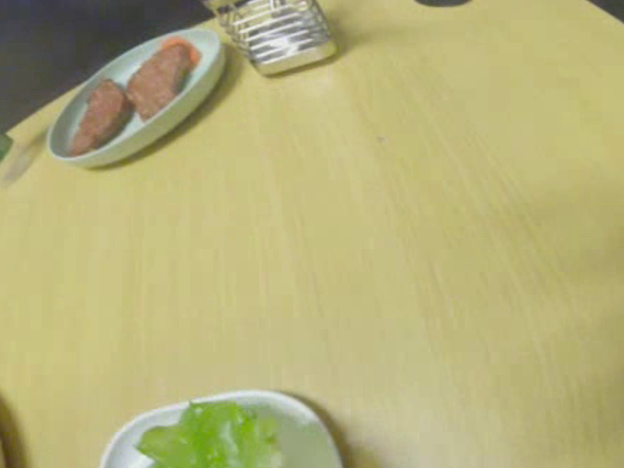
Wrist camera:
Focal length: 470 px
Operator: need distance the table seen at (488, 286) to the surface at (202, 126)
Robot: ~11.4 inches.
Operator: Any idea how far the surface at (468, 72) is from the surface at (385, 171)?
Robot: ~5.4 inches.
